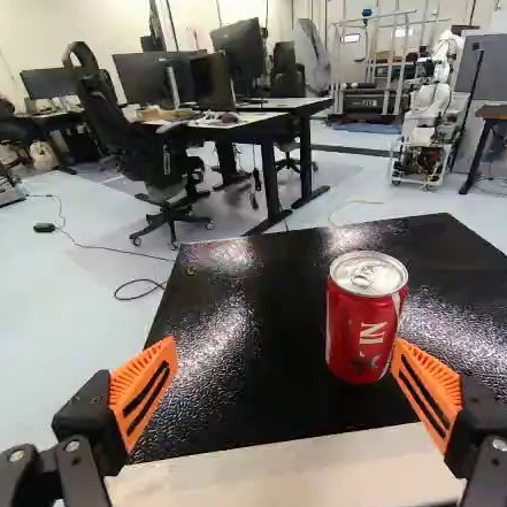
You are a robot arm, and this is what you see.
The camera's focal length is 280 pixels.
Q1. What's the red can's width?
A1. about 5.3 cm

